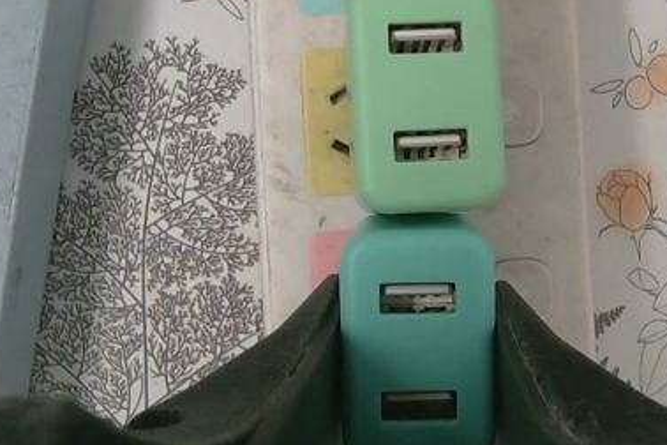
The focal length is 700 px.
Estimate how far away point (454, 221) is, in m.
0.12
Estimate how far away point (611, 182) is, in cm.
20.8
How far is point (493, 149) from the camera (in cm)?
11.3
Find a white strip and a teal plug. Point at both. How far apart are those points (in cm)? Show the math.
White strip: at (540, 32), depth: about 17.3 cm
Teal plug: at (417, 341), depth: about 11.3 cm
Difference across the image: about 7.2 cm
Depth difference = 17.3 - 11.3 = 6.0 cm
Total distance = sqrt(difference across the image^2 + depth difference^2) = sqrt(7.2^2 + 6.0^2) = 9.4 cm
